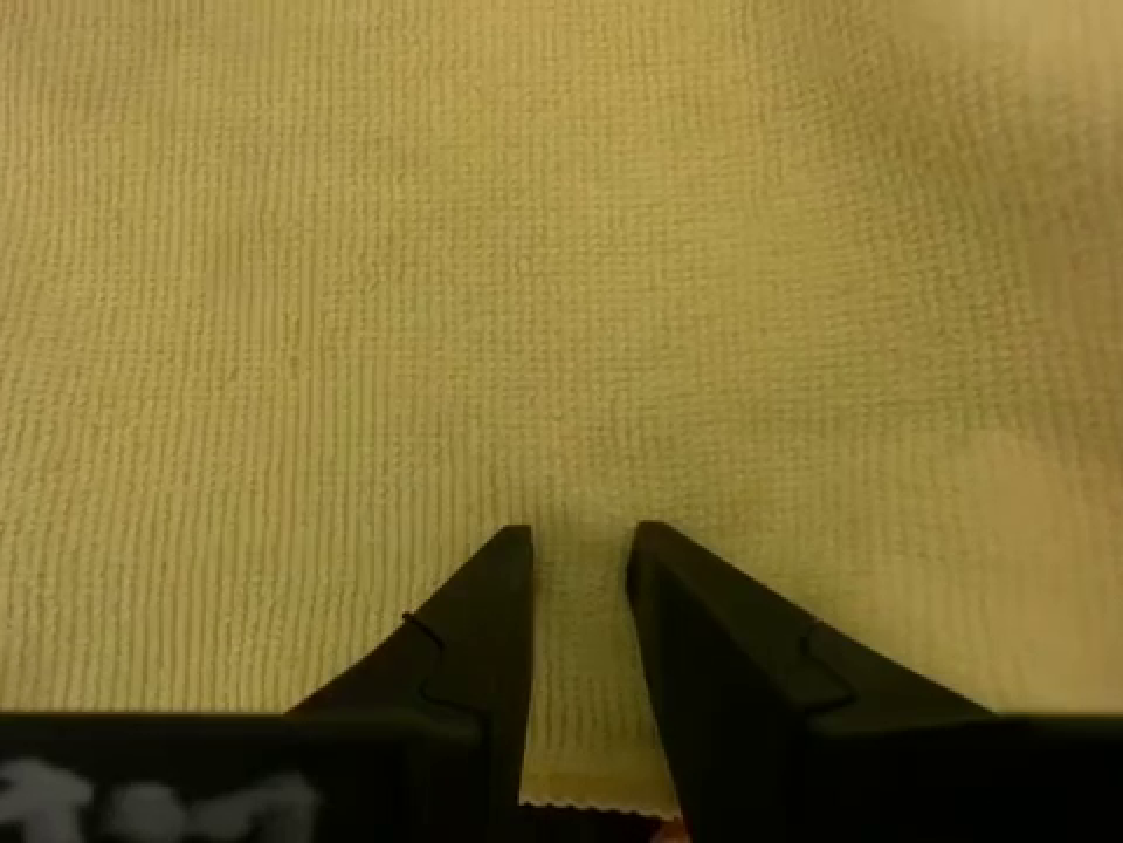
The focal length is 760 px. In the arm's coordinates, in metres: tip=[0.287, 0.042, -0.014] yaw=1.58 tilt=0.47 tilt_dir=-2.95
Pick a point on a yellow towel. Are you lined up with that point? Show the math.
Yellow towel: at (279, 289)
Spot straight below the gripper: (582, 553)
Offset right in the image ≈ -0.048 m
Offset up in the image ≈ 0.041 m
Image right, in the arm's axes = (cos(yaw), sin(yaw)) = (cos(1.58), sin(1.58)) = (-0.009, 1.000)
Image up, in the arm's axes = (-sin(yaw), cos(yaw)) = (-1.000, -0.009)
Move = offset right * image right + offset up * image up = -0.048 * (-0.009, 1.000) + 0.041 * (-1.000, -0.009) = (-0.041, -0.048) m
Target = tip + move = (0.287, 0.042) + (-0.041, -0.048) = (0.246, -0.006) m
Distance to move = sqrt((-0.041)^2 + (-0.048)^2) = 0.063 m
Lined up (within 0.02 m)? 0.063 >= 0.02, so no
